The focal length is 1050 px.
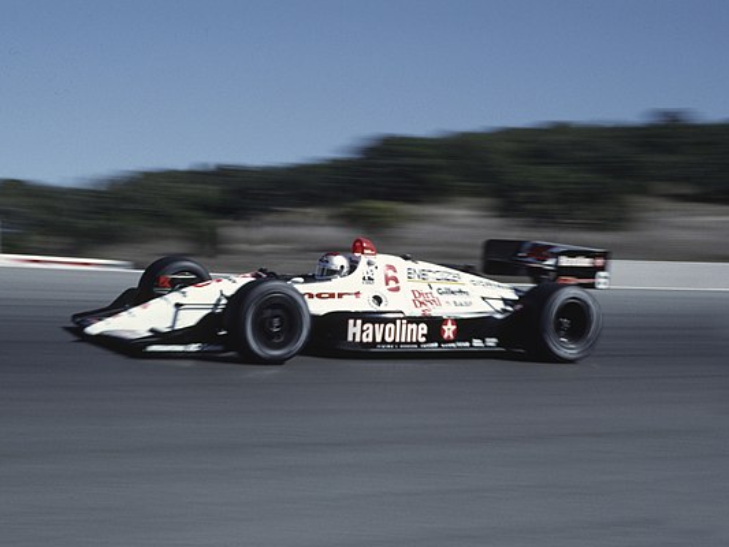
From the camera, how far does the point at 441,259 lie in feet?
78.1

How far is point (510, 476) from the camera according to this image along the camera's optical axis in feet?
16.6

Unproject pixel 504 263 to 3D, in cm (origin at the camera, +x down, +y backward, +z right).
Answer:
(-10, -986, 131)

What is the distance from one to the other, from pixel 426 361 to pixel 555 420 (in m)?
2.20

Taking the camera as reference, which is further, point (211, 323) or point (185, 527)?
point (211, 323)

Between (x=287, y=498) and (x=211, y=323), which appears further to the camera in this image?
(x=211, y=323)

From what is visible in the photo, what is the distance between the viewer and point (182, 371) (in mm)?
7439

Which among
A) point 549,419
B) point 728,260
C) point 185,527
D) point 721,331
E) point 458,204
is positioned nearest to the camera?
point 185,527

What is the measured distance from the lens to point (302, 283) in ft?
26.4

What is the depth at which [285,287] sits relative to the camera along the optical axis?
7.59 m

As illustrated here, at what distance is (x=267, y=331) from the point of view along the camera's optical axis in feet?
25.4

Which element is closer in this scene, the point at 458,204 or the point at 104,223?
the point at 104,223

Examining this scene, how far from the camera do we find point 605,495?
4822mm

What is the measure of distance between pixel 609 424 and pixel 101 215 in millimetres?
20224

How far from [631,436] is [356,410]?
64.4 inches

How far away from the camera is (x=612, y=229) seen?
26945 mm

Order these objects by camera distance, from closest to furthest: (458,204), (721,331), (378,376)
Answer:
(378,376) → (721,331) → (458,204)

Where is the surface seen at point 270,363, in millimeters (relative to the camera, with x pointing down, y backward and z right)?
(661, -7744, -696)

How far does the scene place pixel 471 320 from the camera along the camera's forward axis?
8586 mm

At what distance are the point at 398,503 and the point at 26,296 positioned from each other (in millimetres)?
8860

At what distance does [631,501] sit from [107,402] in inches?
123

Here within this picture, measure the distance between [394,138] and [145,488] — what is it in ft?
93.7

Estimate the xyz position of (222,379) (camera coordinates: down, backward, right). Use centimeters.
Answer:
(72, -718, -97)
